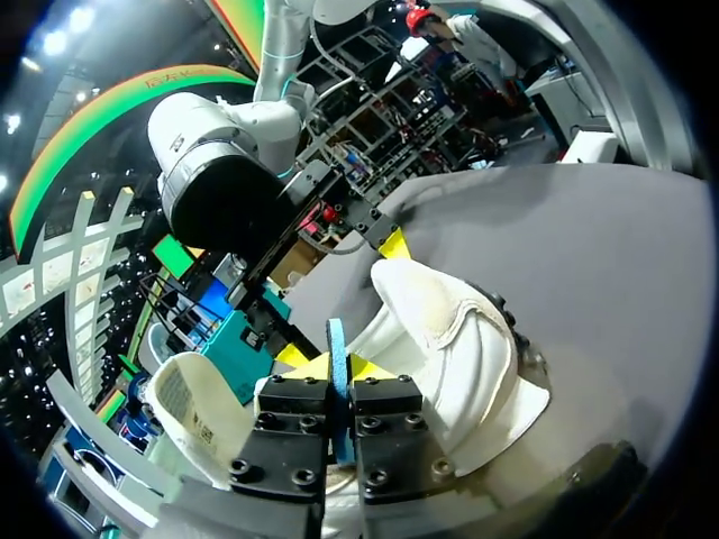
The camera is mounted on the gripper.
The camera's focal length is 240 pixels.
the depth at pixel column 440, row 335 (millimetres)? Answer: That's 78 millimetres.
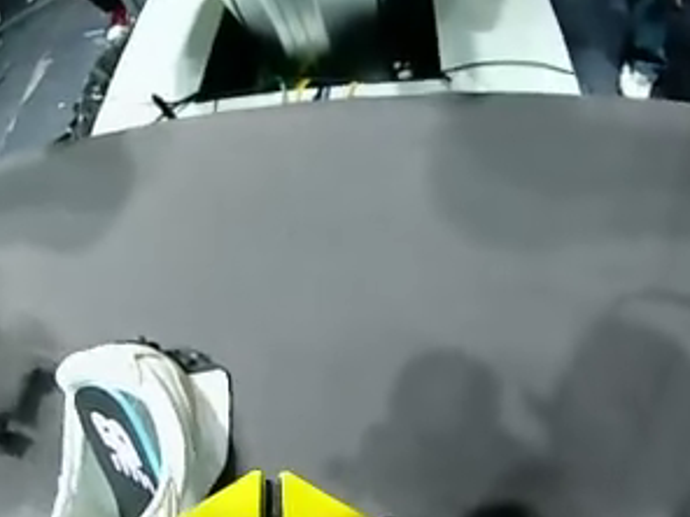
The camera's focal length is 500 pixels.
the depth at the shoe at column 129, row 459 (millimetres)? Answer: That's 262 millimetres.
